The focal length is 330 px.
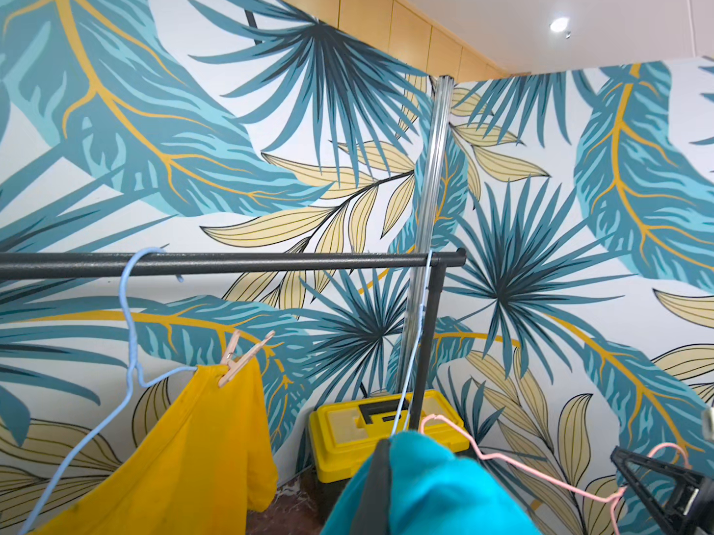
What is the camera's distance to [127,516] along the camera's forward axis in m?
0.266

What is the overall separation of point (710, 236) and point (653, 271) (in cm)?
9.4

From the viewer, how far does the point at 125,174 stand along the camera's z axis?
1.665 ft

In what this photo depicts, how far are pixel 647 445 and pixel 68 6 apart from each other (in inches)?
43.14

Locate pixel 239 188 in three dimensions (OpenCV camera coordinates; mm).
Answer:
(-202, -131, 611)

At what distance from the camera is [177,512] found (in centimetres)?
32.9

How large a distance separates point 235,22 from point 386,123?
35.6 centimetres

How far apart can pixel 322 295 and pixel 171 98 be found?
44.2 centimetres

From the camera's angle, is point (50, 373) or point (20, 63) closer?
point (20, 63)

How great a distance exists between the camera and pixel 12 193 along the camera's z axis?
444 millimetres

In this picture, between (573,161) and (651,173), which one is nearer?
(651,173)

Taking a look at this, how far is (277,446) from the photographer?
801 millimetres

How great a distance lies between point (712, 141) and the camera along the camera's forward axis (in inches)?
18.33

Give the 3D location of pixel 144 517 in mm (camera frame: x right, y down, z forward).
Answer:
(-162, 181, 279)

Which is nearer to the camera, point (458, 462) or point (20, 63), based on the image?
point (458, 462)

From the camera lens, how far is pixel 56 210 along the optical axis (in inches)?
18.59

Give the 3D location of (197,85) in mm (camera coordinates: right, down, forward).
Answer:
(-238, -260, 533)

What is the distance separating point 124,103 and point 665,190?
857mm

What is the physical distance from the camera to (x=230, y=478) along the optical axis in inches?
18.01

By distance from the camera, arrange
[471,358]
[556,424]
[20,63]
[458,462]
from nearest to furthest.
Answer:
[458,462] < [20,63] < [556,424] < [471,358]

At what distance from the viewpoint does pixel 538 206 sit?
68.9cm

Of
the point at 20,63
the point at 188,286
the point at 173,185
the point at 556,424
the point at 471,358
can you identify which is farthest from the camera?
the point at 471,358

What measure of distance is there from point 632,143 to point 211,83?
2.404 ft
